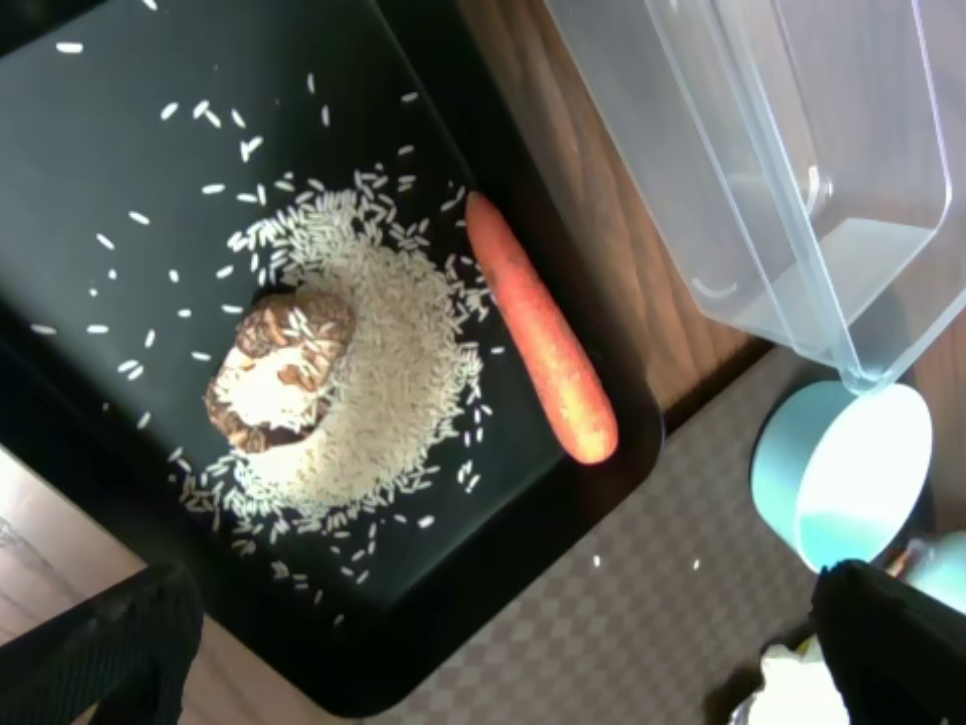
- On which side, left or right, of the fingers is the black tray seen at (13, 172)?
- Pretty sure it's left.
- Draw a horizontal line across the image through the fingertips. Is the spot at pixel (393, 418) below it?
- No.
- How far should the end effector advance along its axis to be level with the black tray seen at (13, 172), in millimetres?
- Still 132 mm.
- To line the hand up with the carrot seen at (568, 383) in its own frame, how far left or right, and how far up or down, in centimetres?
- The alignment correction needed for the carrot seen at (568, 383) in the gripper's frame is 2.5 cm to the right and 6.3 cm down.
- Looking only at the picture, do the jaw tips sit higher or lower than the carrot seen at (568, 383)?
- The jaw tips are lower in the picture.
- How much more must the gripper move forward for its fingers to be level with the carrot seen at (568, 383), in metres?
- Around 0.184 m to go.
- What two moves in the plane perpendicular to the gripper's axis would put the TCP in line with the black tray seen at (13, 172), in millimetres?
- The sideways and vertical offset from the gripper's axis to the black tray seen at (13, 172) is 152 mm to the left and 38 mm up.
